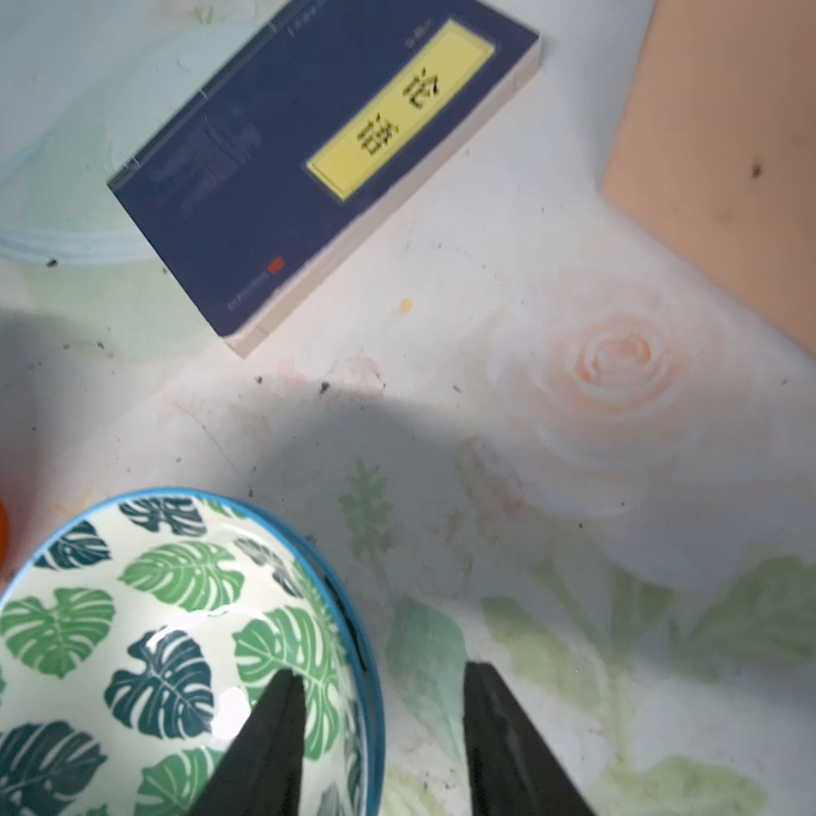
Right now, the leaf-print bowl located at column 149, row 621 is 10.4 centimeters from the gripper tips.
